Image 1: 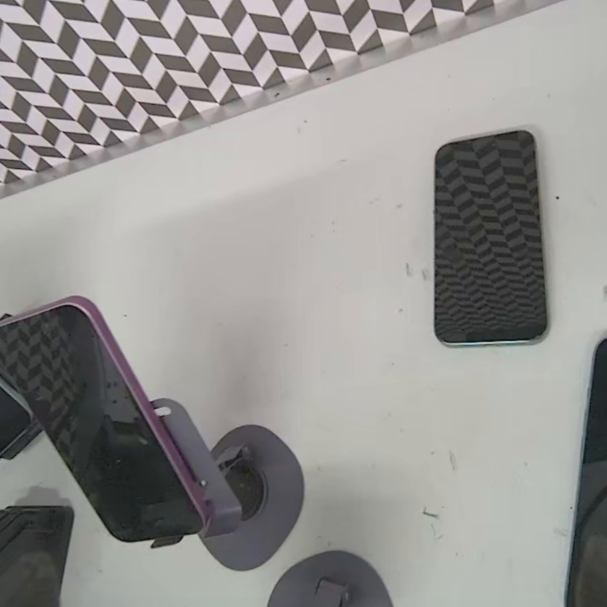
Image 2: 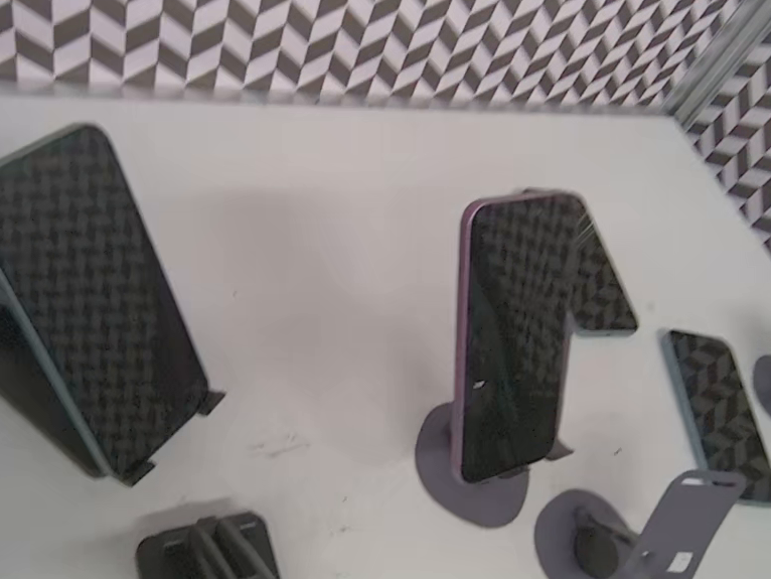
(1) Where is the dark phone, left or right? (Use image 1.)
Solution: right
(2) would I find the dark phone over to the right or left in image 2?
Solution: left
